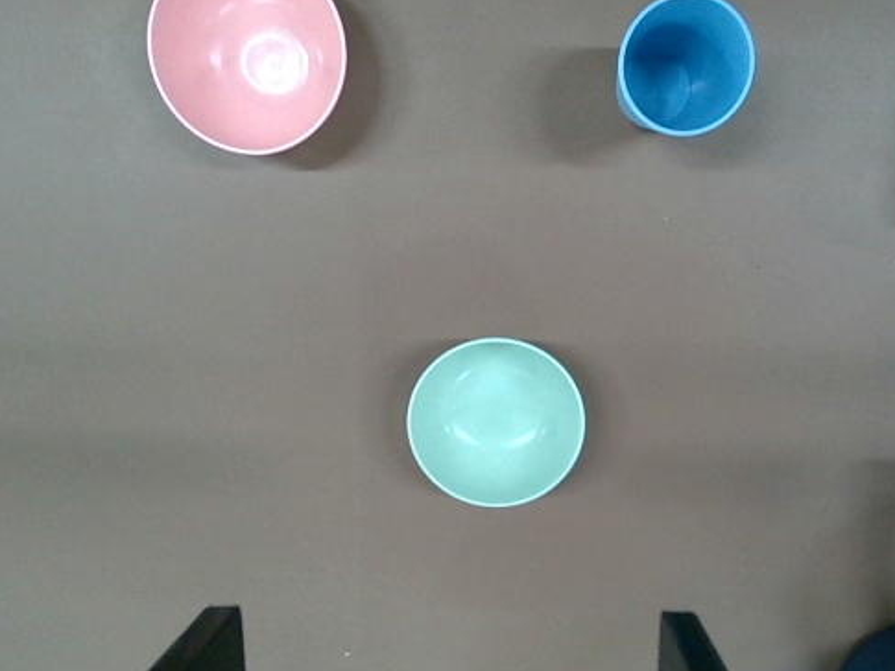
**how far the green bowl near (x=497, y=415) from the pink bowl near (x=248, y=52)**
33.4 centimetres.

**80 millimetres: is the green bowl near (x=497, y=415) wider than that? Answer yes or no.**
Yes.

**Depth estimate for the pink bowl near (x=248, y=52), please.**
52.1 centimetres.

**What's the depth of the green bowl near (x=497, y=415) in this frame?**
58.9 centimetres.

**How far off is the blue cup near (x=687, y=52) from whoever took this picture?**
49.7 centimetres.

